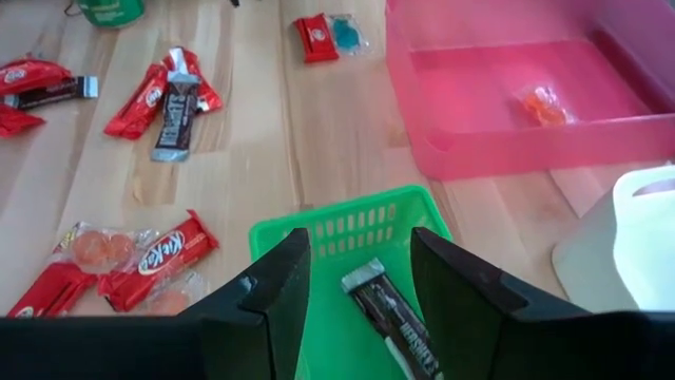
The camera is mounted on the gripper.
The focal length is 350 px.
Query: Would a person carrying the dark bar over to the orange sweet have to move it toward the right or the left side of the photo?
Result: right
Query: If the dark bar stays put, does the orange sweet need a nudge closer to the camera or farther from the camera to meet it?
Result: closer
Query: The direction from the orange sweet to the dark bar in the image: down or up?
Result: down
